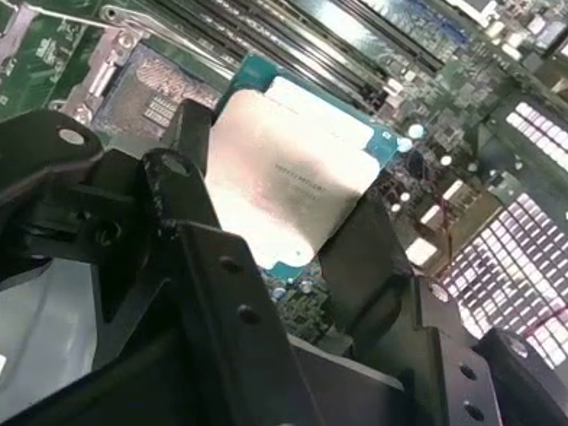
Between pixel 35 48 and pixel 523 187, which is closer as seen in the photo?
pixel 35 48

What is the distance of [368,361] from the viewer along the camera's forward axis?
11.8cm

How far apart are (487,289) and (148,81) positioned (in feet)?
0.64

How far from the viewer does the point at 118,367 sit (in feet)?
0.23

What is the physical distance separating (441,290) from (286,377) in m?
0.06

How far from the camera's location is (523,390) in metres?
0.11

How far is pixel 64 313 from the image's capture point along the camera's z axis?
10.86 inches

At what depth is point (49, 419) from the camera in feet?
0.20

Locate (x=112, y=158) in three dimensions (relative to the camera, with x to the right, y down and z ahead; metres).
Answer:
(-0.035, -0.011, 0.113)

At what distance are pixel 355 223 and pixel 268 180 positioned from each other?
25mm

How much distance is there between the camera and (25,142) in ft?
0.30

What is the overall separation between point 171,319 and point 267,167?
65 millimetres

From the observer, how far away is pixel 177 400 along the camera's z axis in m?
0.07

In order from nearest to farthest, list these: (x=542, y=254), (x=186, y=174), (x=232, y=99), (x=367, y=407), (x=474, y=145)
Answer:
(x=367, y=407) < (x=186, y=174) < (x=232, y=99) < (x=542, y=254) < (x=474, y=145)

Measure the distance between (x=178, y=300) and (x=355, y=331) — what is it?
0.196 feet

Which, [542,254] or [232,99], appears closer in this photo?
[232,99]

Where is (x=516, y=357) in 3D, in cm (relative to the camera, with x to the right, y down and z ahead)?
(4.4, 2.7, 11.2)

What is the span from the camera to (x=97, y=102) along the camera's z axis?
28.2 centimetres

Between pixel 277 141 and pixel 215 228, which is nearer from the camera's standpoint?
pixel 215 228

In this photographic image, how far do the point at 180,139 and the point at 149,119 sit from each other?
174 millimetres

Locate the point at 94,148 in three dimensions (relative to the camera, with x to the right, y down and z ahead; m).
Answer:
(-0.035, -0.012, 0.103)

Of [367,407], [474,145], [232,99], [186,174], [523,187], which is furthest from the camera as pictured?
[474,145]

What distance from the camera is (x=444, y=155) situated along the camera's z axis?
1.025 feet
